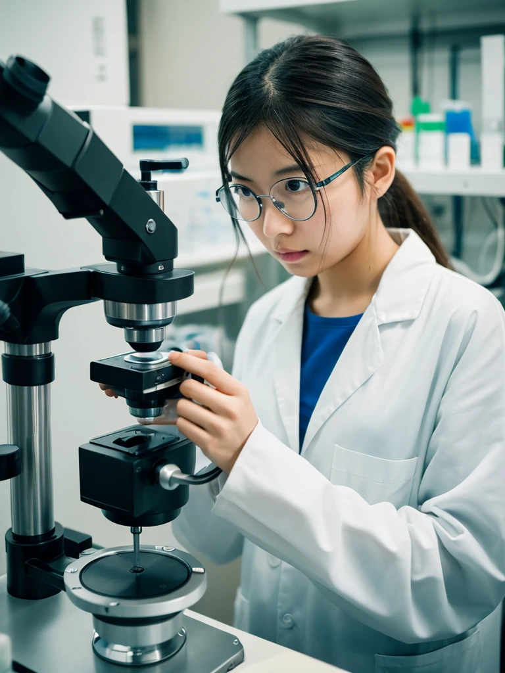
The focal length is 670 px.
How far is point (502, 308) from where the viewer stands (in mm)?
1015

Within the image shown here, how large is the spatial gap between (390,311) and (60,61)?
2.67 ft

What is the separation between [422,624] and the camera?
0.90 meters

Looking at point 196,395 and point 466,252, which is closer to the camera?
point 196,395

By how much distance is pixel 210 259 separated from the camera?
170 centimetres

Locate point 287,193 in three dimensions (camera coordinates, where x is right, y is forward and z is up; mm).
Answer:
(51, 974, 208)

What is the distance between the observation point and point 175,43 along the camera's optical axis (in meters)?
2.94

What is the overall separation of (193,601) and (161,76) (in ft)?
9.12

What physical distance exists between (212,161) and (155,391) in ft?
4.71

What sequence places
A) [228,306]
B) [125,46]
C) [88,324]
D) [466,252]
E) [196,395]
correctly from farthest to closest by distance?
[466,252]
[228,306]
[125,46]
[88,324]
[196,395]

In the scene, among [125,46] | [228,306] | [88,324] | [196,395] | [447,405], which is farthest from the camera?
[228,306]

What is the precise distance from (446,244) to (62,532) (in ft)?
5.56

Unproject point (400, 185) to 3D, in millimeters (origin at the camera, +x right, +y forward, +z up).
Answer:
(279, 1266, 285)

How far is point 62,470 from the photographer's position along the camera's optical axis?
1195 millimetres

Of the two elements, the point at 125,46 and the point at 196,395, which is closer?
the point at 196,395

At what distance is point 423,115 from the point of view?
6.01ft

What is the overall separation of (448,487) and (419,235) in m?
0.53

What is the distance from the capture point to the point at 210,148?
2.05m

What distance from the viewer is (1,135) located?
1.92 ft

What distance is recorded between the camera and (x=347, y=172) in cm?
100

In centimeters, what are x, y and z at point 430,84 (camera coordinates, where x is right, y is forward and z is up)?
(57, 213, 80)

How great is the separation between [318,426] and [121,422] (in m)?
0.45

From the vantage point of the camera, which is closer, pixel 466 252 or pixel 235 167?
pixel 235 167
